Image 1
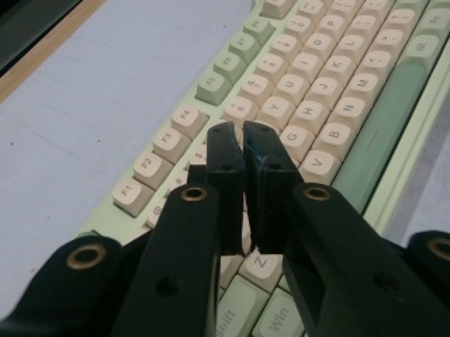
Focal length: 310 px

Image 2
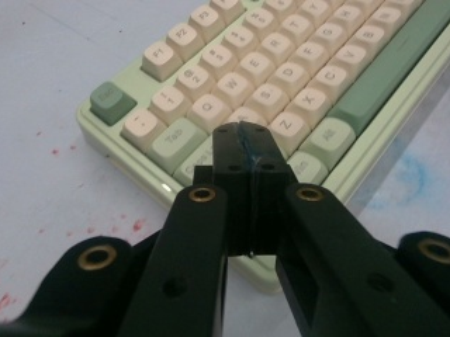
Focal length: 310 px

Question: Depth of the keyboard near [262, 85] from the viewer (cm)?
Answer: 16cm

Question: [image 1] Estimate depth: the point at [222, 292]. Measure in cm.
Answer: 14cm

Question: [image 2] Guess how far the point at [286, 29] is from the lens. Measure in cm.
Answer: 17cm

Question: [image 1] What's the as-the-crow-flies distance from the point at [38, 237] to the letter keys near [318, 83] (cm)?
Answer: 22cm

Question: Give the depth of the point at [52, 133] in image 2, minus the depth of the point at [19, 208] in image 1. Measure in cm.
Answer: -4cm

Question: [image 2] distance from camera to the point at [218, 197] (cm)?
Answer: 8cm

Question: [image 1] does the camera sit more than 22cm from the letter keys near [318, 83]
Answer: no

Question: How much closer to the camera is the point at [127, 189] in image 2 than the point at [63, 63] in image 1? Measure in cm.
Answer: 17cm

